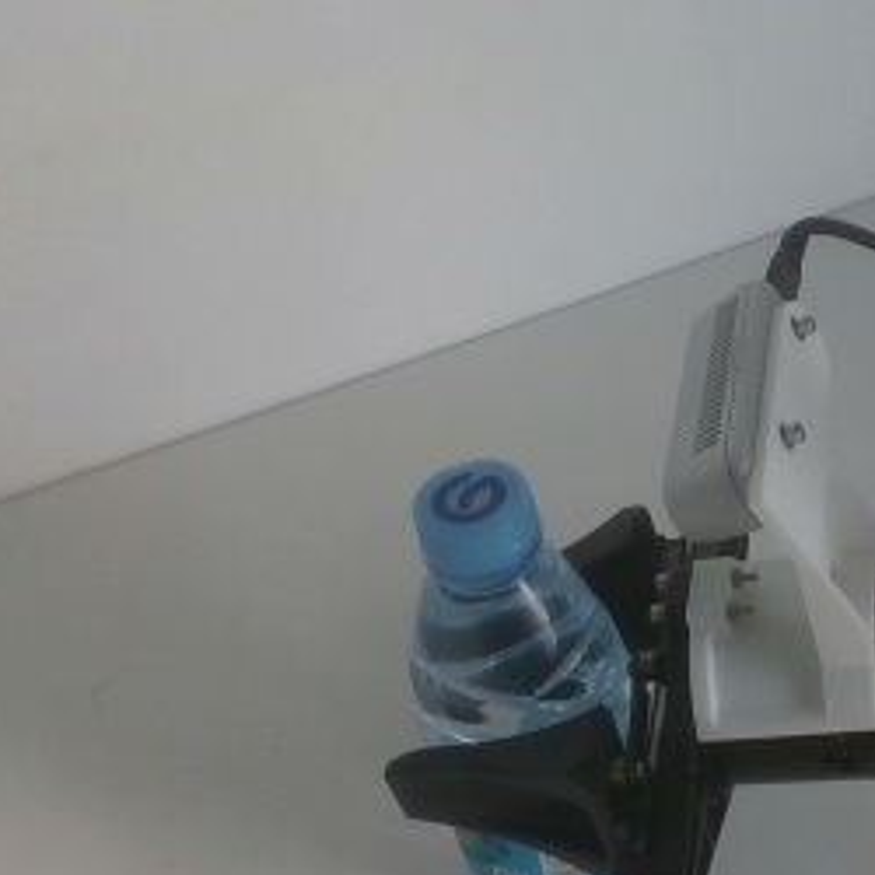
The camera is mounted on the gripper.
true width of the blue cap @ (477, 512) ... 29 millimeters
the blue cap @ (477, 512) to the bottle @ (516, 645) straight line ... 38 millimeters
